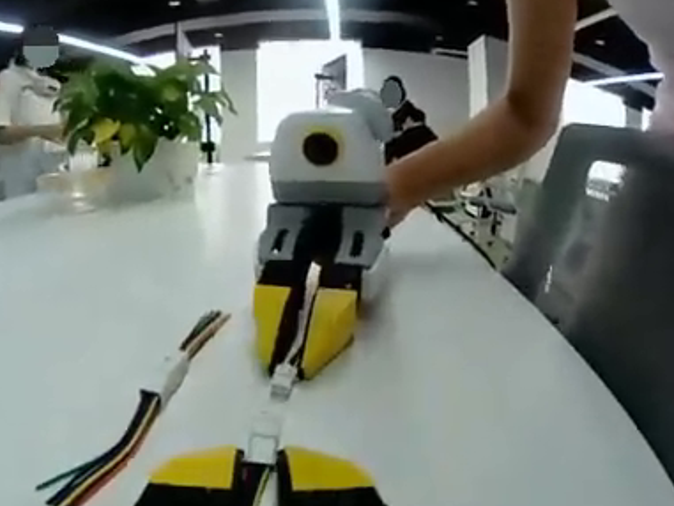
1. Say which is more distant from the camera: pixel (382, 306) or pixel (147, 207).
pixel (147, 207)
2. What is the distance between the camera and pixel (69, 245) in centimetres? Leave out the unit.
36.4
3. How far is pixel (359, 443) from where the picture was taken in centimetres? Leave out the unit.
13.2
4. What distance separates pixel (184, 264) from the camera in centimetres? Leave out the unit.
31.8
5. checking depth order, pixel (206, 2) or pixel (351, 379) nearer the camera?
pixel (351, 379)
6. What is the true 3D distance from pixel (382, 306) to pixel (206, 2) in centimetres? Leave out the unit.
537.7
